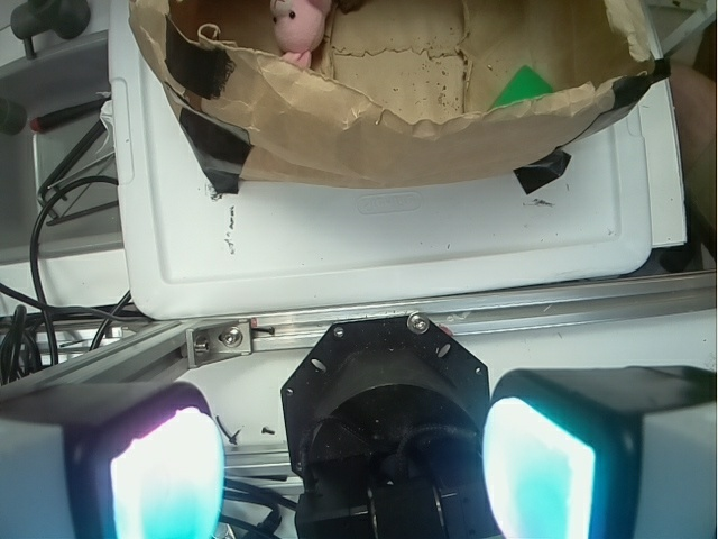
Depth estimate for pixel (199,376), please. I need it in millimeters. 281mm.
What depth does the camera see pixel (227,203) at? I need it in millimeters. 281mm.
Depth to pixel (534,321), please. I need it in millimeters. 280mm.
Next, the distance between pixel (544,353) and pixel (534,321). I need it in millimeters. 26mm.
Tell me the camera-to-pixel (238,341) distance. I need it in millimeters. 275mm.
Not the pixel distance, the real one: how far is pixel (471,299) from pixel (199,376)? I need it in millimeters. 216mm.
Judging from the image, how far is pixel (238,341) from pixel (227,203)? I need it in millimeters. 105mm.
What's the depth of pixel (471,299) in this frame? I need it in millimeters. 278mm.
